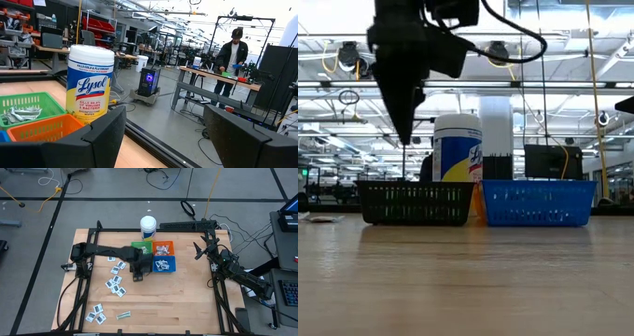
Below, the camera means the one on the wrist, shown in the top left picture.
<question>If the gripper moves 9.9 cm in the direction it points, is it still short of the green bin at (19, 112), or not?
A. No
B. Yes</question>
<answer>B</answer>
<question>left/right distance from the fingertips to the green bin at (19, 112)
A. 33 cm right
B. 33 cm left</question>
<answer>B</answer>
